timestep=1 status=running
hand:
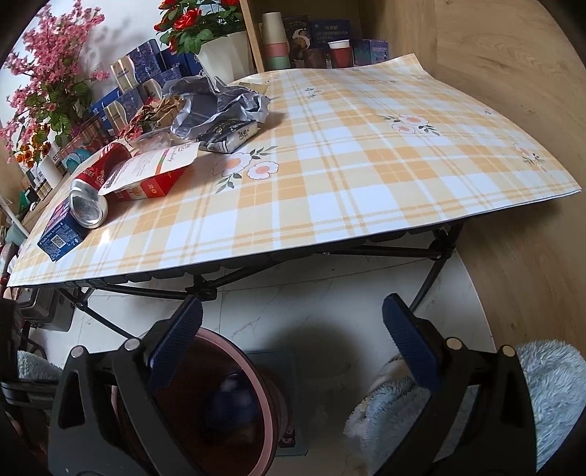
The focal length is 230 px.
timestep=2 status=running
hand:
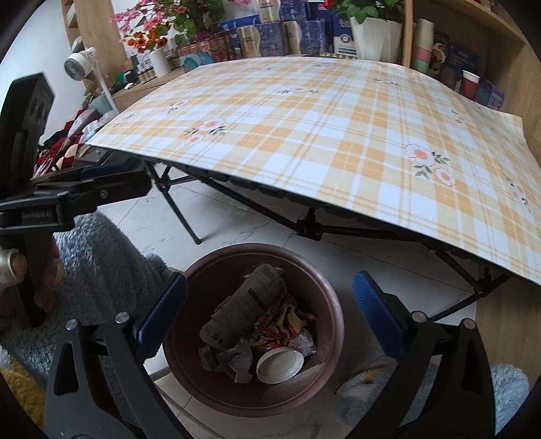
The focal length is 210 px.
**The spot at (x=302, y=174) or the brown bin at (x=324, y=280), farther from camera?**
brown bin at (x=324, y=280)

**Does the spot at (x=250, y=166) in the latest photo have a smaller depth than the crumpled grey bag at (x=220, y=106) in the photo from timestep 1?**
yes

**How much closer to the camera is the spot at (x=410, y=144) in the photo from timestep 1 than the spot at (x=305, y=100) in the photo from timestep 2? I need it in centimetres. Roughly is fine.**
9

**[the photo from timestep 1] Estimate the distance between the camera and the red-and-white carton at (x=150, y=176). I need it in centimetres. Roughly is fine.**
16

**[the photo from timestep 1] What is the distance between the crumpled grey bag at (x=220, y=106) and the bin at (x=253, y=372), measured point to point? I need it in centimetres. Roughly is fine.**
32

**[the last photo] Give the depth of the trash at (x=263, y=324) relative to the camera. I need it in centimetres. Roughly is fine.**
32

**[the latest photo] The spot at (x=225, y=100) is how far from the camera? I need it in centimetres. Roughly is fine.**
32

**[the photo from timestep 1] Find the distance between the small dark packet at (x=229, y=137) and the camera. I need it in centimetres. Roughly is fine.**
21

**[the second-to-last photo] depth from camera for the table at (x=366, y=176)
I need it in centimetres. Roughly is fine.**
16

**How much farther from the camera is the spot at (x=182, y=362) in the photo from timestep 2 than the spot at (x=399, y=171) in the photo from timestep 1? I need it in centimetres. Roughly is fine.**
8

